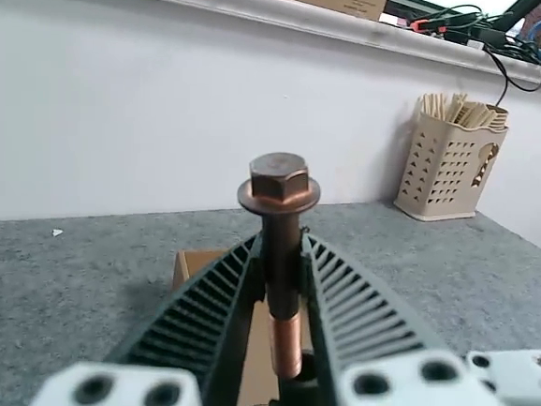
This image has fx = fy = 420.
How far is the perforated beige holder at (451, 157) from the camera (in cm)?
72.3
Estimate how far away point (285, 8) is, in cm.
51.3
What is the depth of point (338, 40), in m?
0.592
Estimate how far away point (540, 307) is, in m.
0.536
